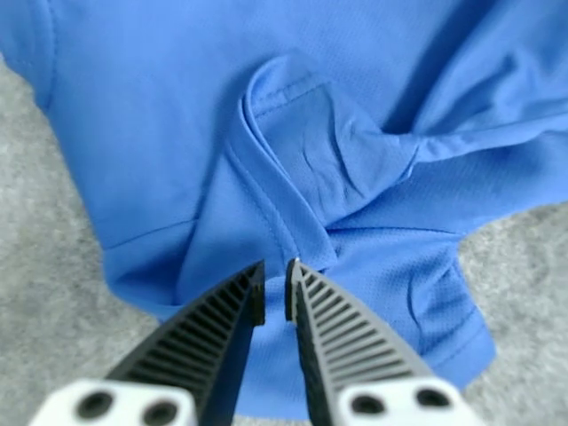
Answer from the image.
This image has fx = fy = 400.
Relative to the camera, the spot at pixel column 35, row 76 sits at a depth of 160 millimetres.
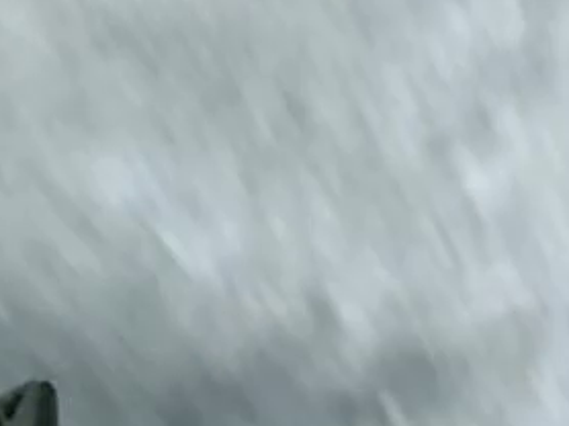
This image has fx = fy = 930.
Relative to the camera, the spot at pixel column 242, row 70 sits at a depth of 161 millimetres.
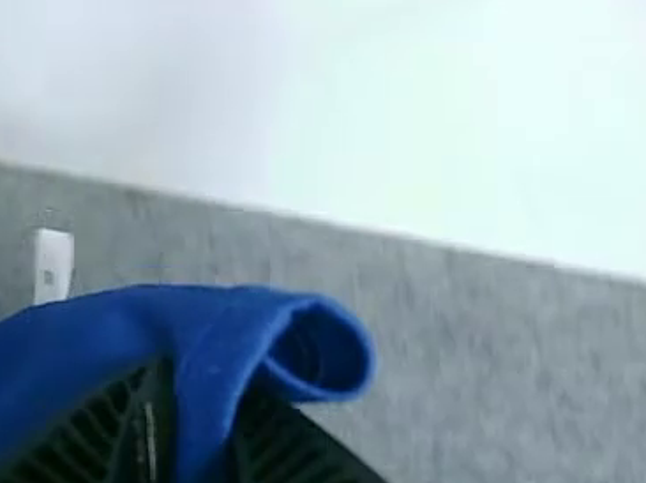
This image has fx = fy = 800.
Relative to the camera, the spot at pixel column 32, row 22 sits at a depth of 459 millimetres.
